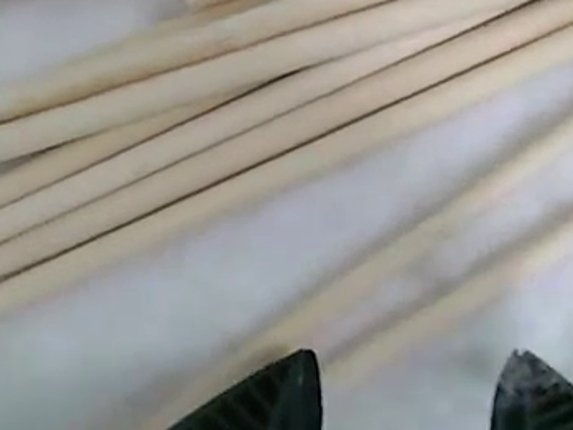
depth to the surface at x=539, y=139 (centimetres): 15.3
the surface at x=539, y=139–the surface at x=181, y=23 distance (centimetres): 7.6
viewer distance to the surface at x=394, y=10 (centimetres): 15.0
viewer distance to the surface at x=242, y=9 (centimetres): 15.3
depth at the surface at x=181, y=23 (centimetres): 15.3
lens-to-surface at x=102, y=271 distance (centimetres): 16.0
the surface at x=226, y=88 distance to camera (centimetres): 15.2
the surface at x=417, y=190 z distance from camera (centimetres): 15.6
